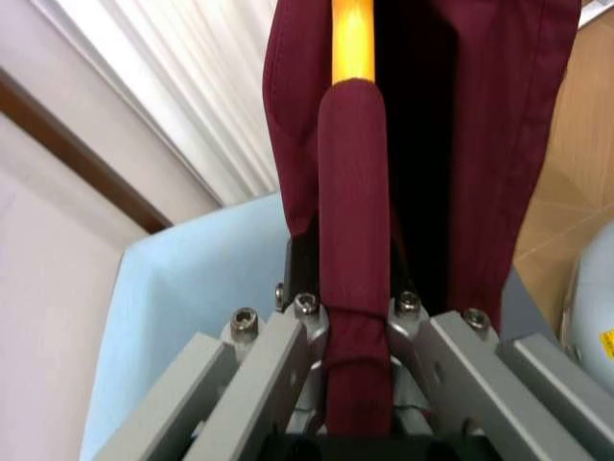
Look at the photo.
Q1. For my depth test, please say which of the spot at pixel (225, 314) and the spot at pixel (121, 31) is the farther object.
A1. spot at pixel (121, 31)

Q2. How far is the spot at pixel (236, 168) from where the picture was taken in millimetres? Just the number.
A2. 1243

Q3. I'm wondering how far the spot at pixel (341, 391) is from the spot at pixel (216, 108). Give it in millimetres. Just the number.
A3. 1085

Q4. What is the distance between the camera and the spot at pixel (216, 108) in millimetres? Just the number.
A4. 1070

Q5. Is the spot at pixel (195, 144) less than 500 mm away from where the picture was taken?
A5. no

